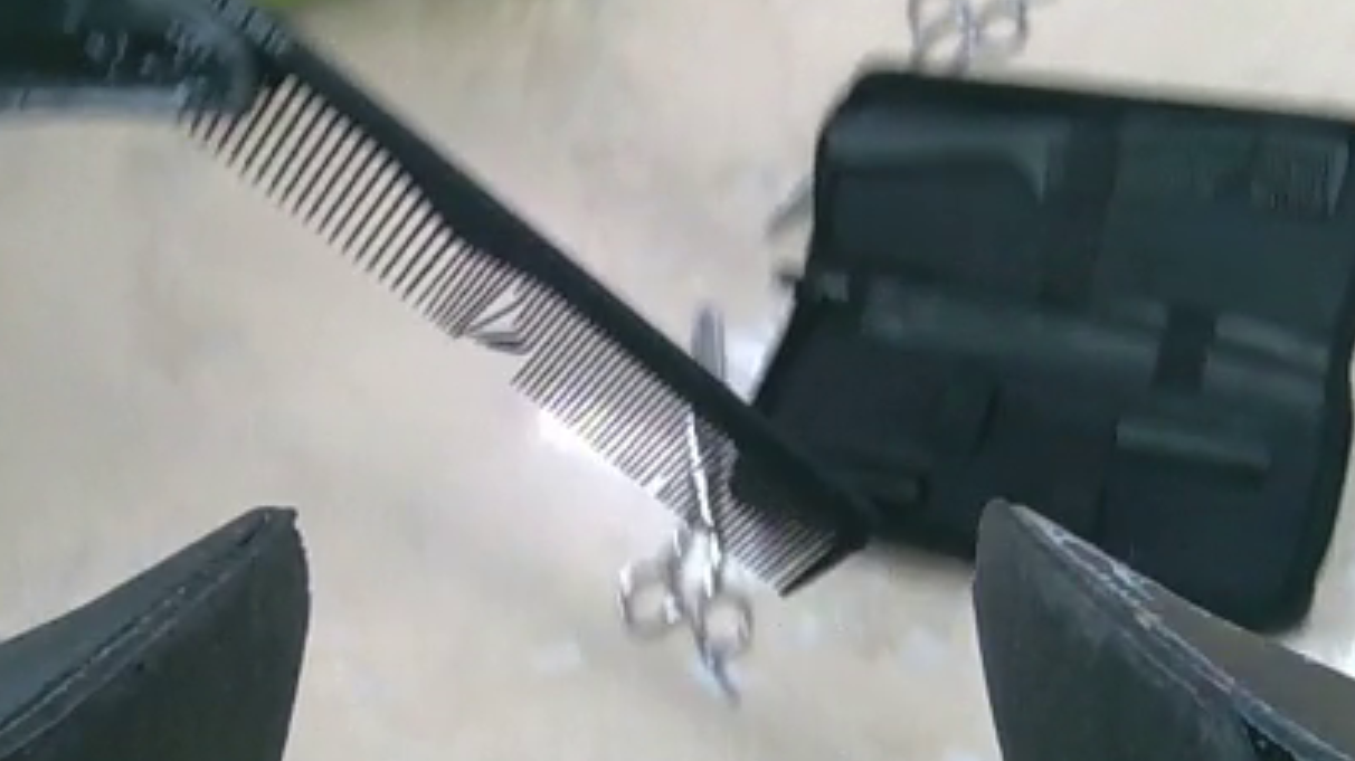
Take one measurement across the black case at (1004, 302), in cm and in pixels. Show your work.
True span ≈ 21.7 cm
Endpoints: (809, 256), (1351, 385)
Span in pixels = sqrt((1351 - 809)^2 + (385 - 256)^2) = 557 px
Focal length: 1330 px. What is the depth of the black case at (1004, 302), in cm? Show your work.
Depth = focal length * true span / span in pixels = 1330 * 21.7 / 557 = 51.8 cm
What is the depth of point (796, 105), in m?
0.61
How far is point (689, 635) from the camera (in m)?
0.54
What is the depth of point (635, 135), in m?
0.63
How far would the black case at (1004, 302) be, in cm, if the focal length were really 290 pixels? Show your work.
Depth = focal length * true span / span in pixels = 290 * 21.7 / 557 = 11.3 cm
